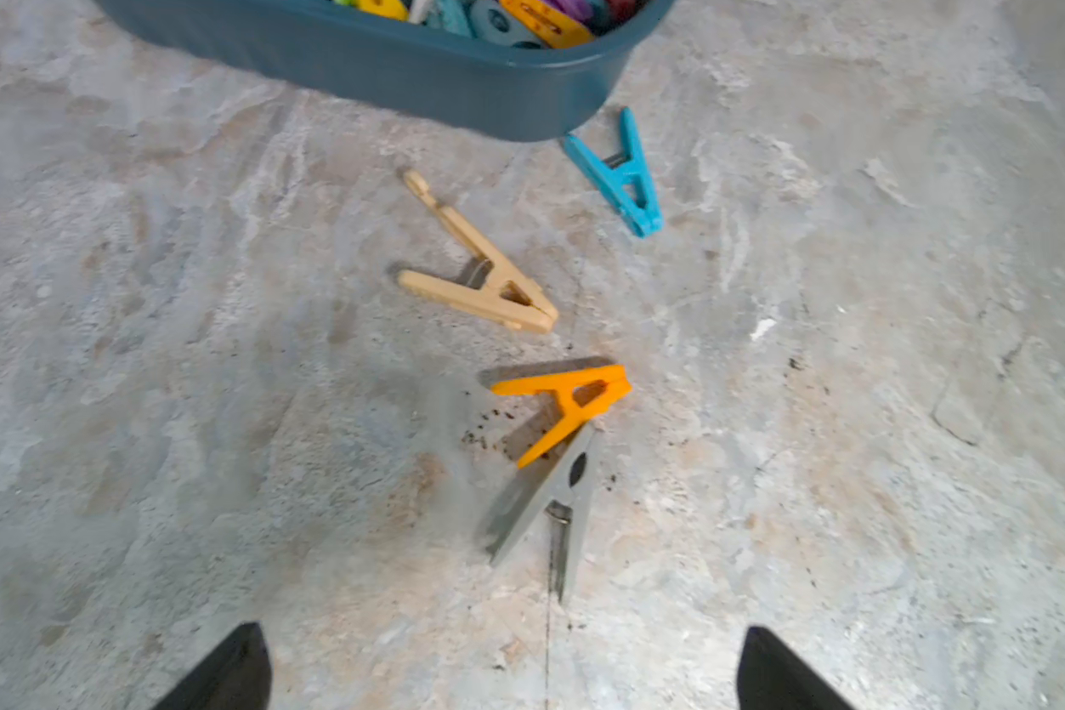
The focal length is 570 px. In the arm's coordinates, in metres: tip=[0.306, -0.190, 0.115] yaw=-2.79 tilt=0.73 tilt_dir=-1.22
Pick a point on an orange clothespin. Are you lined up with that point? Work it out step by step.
Orange clothespin: at (566, 383)
Going straight down, the gripper lands at: (500, 559)
Offset right in the image ≈ 0.023 m
Offset up in the image ≈ 0.055 m
Image right, in the arm's axes = (cos(yaw), sin(yaw)) = (cos(-2.79), sin(-2.79)) = (-0.939, -0.344)
Image up, in the arm's axes = (-sin(yaw), cos(yaw)) = (0.344, -0.939)
Move = offset right × image right + offset up × image up = 0.023 × (-0.939, -0.344) + 0.055 × (0.344, -0.939) = (-0.003, -0.060) m
New position = tip + move = (0.306, -0.190) + (-0.003, -0.060) = (0.303, -0.250) m
Distance to move = √((-0.003)² + (-0.060)²) = 0.060 m
Lined up (within 0.02 m)? 0.060 ≥ 0.02, so no
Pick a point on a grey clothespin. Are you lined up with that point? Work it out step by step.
Grey clothespin: at (566, 485)
Going straight down, the gripper lands at: (500, 559)
Offset right in the image ≈ 0.022 m
Offset up in the image ≈ 0.023 m
Image right, in the arm's axes = (cos(yaw), sin(yaw)) = (cos(-2.79), sin(-2.79)) = (-0.939, -0.344)
Image up, in the arm's axes = (-sin(yaw), cos(yaw)) = (0.344, -0.939)
Move = offset right × image right + offset up × image up = 0.022 × (-0.939, -0.344) + 0.023 × (0.344, -0.939) = (-0.013, -0.029) m
New position = tip + move = (0.306, -0.190) + (-0.013, -0.029) = (0.293, -0.219) m
Distance to move = √((-0.013)² + (-0.029)²) = 0.032 m
Lined up (within 0.02 m)? 0.032 ≥ 0.02, so no
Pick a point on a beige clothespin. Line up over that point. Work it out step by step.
Beige clothespin: at (509, 298)
Going straight down, the gripper lands at: (500, 559)
Offset right in the image ≈ 0.003 m
Offset up in the image ≈ 0.086 m
Image right, in the arm's axes = (cos(yaw), sin(yaw)) = (cos(-2.79), sin(-2.79)) = (-0.939, -0.344)
Image up, in the arm's axes = (-sin(yaw), cos(yaw)) = (0.344, -0.939)
Move = offset right × image right + offset up × image up = 0.003 × (-0.939, -0.344) + 0.086 × (0.344, -0.939) = (0.027, -0.082) m
New position = tip + move = (0.306, -0.190) + (0.027, -0.082) = (0.333, -0.272) m
Distance to move = √(0.027² + (-0.082)²) = 0.086 m
Already lined up (within 0.02 m)? 0.086 ≥ 0.02, so no
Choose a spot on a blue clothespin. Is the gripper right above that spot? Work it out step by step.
Blue clothespin: at (623, 173)
Going straight down, the gripper lands at: (500, 559)
Offset right in the image ≈ 0.047 m
Offset up in the image ≈ 0.131 m
Image right, in the arm's axes = (cos(yaw), sin(yaw)) = (cos(-2.79), sin(-2.79)) = (-0.939, -0.344)
Image up, in the arm's axes = (-sin(yaw), cos(yaw)) = (0.344, -0.939)
Move = offset right × image right + offset up × image up = 0.047 × (-0.939, -0.344) + 0.131 × (0.344, -0.939) = (0.001, -0.139) m
New position = tip + move = (0.306, -0.190) + (0.001, -0.139) = (0.307, -0.329) m
Distance to move = √(0.001² + (-0.139)²) = 0.139 m
Lined up (within 0.02 m)? 0.139 ≥ 0.02, so no
